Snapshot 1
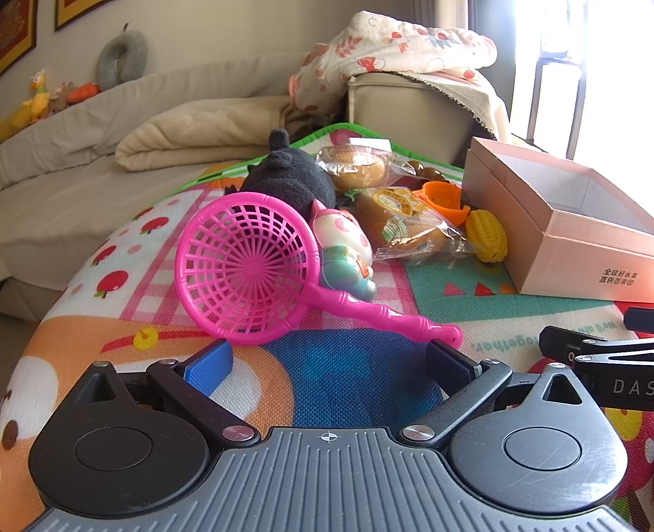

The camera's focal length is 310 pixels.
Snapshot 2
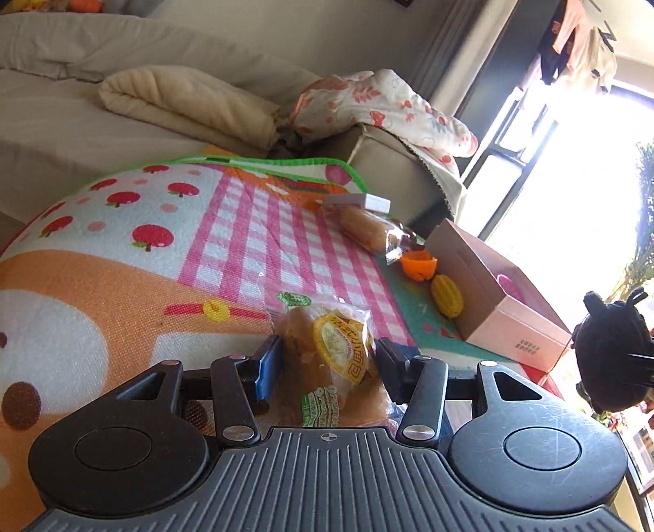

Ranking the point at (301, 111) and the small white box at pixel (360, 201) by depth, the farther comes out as the point at (301, 111).
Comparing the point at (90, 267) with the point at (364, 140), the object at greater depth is the point at (364, 140).
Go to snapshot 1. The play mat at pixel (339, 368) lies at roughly 5.9 inches from the camera.
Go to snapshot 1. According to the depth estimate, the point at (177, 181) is 21.6 inches from the camera.
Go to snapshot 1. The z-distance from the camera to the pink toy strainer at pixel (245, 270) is 7.2 inches.
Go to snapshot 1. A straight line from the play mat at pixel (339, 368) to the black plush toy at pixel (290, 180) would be 4.8 inches long.
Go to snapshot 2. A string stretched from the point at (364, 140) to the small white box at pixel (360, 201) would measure 6.8 inches.
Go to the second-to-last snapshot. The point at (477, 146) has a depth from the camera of 11.2 inches.
